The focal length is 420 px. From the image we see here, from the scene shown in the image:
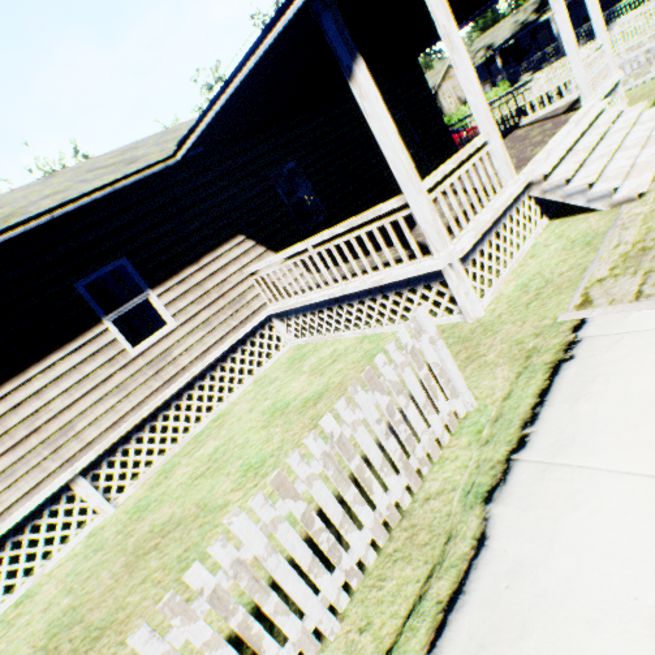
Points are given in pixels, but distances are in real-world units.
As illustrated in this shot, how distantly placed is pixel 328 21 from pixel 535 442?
5.00 m

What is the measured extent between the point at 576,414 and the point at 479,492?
1.07m

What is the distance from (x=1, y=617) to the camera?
20.2 ft

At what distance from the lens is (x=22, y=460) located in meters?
6.62

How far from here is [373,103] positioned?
5.13 m

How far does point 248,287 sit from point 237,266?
507 millimetres

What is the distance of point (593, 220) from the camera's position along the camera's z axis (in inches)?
271

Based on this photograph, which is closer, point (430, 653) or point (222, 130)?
point (430, 653)

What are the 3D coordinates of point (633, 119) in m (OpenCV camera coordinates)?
(6.21, -4.21, 8.51)

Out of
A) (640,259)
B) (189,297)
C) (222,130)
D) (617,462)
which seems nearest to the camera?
(617,462)

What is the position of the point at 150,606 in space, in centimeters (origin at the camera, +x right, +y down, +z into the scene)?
(-195, 308, 453)

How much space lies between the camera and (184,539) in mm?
5305

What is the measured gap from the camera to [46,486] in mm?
6763

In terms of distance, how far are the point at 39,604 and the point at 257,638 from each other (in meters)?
5.21

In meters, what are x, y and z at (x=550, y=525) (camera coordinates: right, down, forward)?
(1.53, 1.36, 2.80)

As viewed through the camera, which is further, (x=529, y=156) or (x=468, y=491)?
(x=529, y=156)

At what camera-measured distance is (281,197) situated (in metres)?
10.2

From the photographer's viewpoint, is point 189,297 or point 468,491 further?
point 189,297

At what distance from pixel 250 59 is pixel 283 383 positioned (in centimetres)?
529

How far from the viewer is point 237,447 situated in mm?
6810

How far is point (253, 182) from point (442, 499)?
834 cm

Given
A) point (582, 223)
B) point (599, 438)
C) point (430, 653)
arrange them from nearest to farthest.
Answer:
point (430, 653) → point (599, 438) → point (582, 223)

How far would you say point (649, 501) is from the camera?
2.59m
